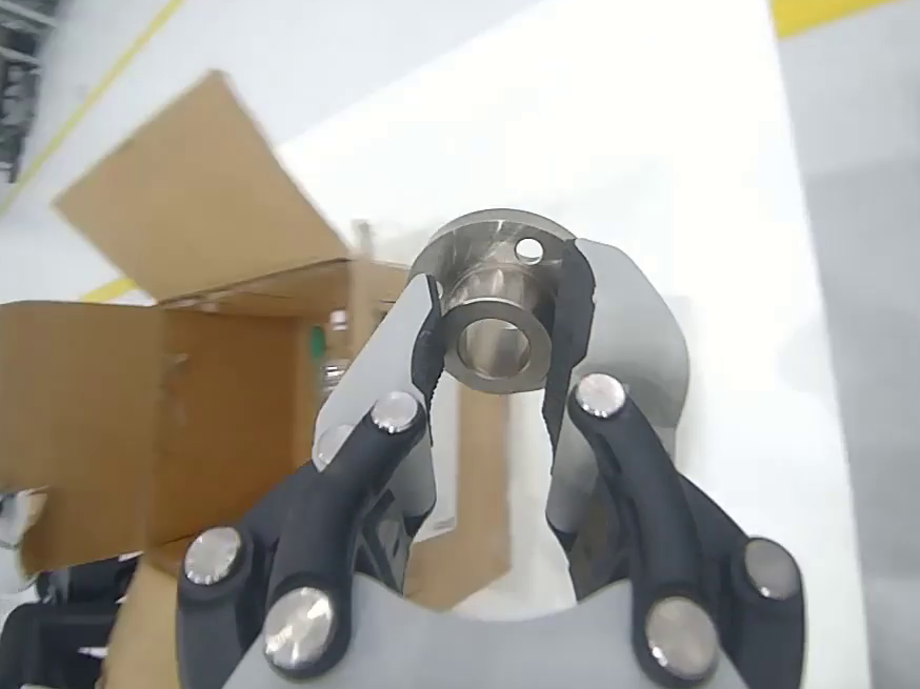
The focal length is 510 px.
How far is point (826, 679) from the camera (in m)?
0.271
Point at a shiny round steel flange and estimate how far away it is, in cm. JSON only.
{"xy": [492, 261], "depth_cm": 12.3}
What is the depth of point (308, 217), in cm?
30.0
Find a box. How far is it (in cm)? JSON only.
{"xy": [150, 423], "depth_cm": 47.4}
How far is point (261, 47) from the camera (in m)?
1.972
